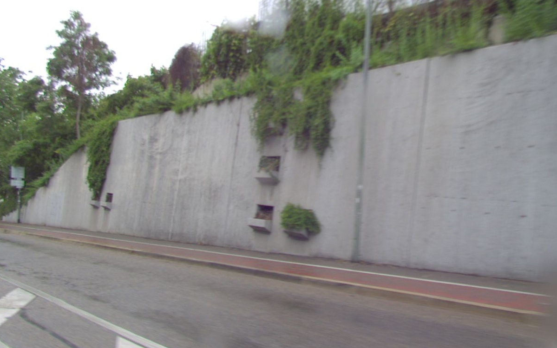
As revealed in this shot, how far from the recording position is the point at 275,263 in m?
12.8

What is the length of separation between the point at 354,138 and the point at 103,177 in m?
16.5

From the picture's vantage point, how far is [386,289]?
9.74m

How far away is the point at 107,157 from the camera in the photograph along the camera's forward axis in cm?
2394

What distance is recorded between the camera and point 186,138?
18.2 m

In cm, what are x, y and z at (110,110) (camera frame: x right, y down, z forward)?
(-1074, -396, 3141)

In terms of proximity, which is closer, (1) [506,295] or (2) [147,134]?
(1) [506,295]

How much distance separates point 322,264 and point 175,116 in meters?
10.9

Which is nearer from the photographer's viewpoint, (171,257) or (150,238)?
(171,257)

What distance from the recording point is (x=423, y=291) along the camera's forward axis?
913 cm

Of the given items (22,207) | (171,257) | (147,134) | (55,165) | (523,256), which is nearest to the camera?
(523,256)

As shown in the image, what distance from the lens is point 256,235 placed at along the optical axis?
1350 centimetres

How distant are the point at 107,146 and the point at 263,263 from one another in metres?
14.0

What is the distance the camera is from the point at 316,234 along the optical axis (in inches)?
465

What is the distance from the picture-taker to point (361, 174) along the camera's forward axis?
11013mm

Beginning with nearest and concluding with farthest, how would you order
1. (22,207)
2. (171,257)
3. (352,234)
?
(352,234), (171,257), (22,207)

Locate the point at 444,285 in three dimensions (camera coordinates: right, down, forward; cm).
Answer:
(328, 214, 879)

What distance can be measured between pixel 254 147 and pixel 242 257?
3250mm

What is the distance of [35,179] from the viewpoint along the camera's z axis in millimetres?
37822

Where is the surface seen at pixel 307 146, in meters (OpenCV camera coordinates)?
(0.79, -0.72, 12.57)

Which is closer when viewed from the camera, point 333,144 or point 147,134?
point 333,144

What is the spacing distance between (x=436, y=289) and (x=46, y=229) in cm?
2795

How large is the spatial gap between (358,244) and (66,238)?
21.9 metres
